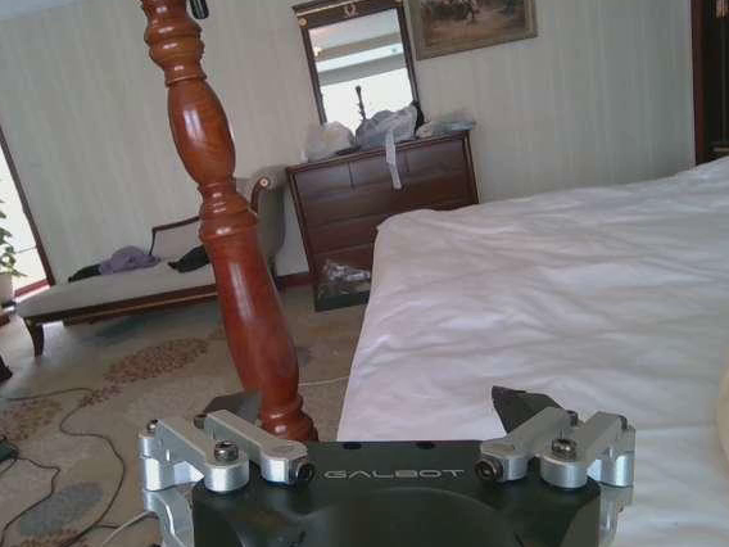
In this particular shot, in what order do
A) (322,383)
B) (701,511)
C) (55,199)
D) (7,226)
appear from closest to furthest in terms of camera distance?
(701,511)
(322,383)
(55,199)
(7,226)

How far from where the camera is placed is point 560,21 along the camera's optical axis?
11.125 ft

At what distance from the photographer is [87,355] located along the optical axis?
309.1 centimetres

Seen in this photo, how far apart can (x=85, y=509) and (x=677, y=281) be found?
66.54 inches

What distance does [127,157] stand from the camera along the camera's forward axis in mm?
3718

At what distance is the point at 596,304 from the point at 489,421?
0.329 meters

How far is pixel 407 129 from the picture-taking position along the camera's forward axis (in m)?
3.202

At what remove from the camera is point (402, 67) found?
3465 mm

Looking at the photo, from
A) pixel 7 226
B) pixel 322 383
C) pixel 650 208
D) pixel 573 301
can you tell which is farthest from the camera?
pixel 7 226

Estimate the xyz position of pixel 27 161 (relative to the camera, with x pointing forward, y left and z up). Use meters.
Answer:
(3.756, 2.554, 0.852)

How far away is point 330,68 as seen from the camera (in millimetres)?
3477

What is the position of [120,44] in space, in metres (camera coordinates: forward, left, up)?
(3.534, 1.728, 1.621)

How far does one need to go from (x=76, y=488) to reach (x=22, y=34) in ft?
11.196

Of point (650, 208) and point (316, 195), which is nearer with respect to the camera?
point (650, 208)

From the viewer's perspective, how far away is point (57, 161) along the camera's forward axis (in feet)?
12.288

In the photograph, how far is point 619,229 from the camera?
109.3 cm

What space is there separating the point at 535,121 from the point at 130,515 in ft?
10.908

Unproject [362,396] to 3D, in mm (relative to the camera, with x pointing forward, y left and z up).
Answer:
(591, 2, -144)

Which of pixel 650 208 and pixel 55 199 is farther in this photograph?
pixel 55 199

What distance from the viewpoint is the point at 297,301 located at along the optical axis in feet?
11.248

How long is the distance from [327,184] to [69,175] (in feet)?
6.826

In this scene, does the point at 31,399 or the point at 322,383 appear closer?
the point at 322,383

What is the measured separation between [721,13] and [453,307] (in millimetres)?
3561
